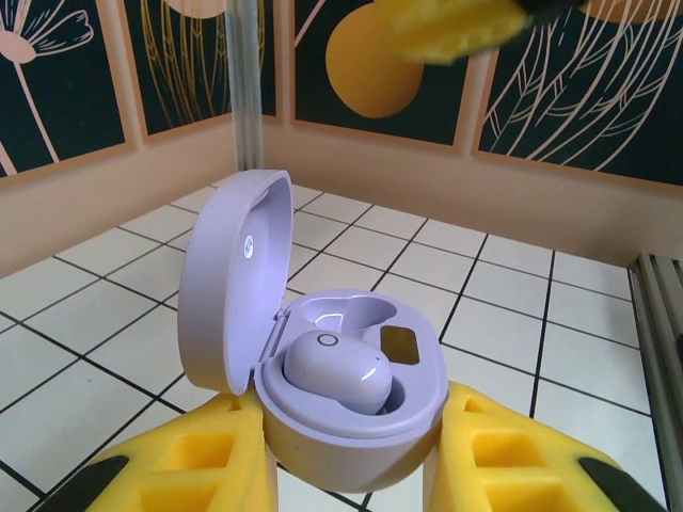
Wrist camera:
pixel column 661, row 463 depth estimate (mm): 342
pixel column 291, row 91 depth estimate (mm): 793
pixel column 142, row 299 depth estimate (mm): 488
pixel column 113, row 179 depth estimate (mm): 626
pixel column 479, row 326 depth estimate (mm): 477
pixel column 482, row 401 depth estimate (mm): 80
